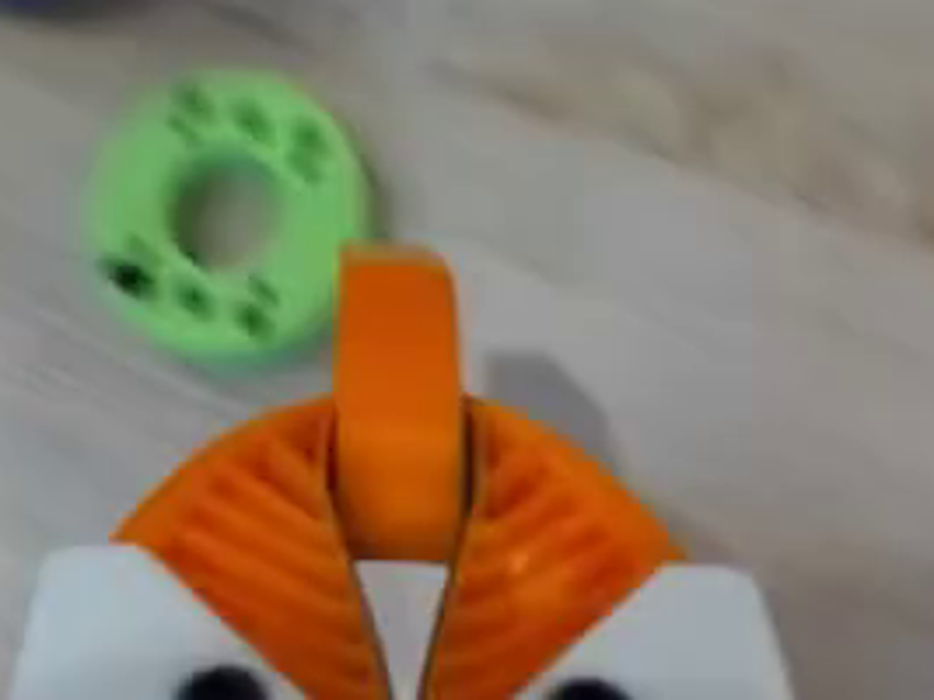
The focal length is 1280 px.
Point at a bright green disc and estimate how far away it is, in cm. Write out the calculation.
Location: (232, 120)
Opposite edges: (167, 348), (284, 82)
Size in pixels = √((284 − 167)² + (348 − 82)²) = 291 px
Actual size ≈ 9.0 cm
Depth = focal length × actual size ÷ size in pixels = 1280 × 9.0 ÷ 291 = 39.6 cm
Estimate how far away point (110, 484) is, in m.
0.406
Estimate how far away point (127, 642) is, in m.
0.148
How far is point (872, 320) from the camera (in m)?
0.383
